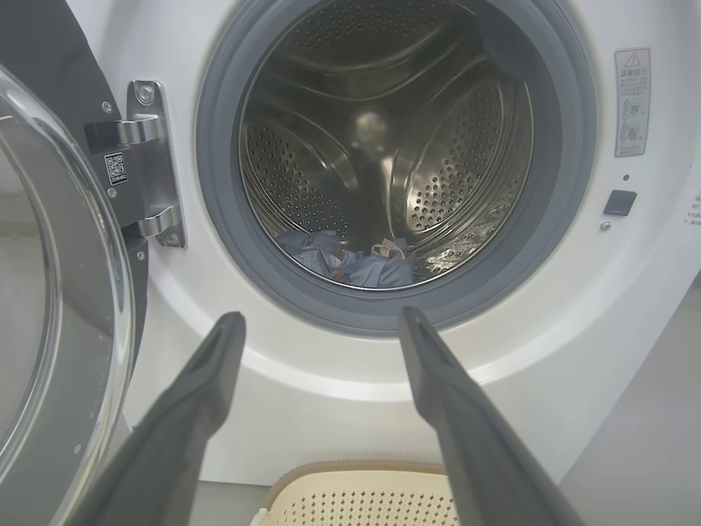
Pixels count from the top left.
<question>Who is nearer to the camera, the washing machine at [659, 306] or pixel [690, 80]? Answer in a sentence.</question>
<answer>Between the washing machine at [659, 306] and pixel [690, 80], the lens is nearest to pixel [690, 80].</answer>
<question>Can you tell how far the cream basket at [361, 494] is from the camera (cm)? Use a full sentence.</question>
<answer>The distance from the camera to the cream basket at [361, 494] comes out to 47.6 cm.</answer>
<question>20 cm: is pixel [175, 201] farther than that from the camera? Write 1 for yes and 0 for no.</question>
<answer>1</answer>
<question>Based on this photo, what's the distance between the washing machine at [659, 306] and the cream basket at [361, 494] (cm)? Answer in a sentence.</question>
<answer>Measured point to point, the washing machine at [659, 306] and the cream basket at [361, 494] are 41.9 cm apart.</answer>
<question>Is pixel [623, 122] or pixel [89, 101] the nearer one? Tell me briefly.</question>
<answer>Depth-wise, of pixel [623, 122] and pixel [89, 101], the nearer is pixel [89, 101].</answer>
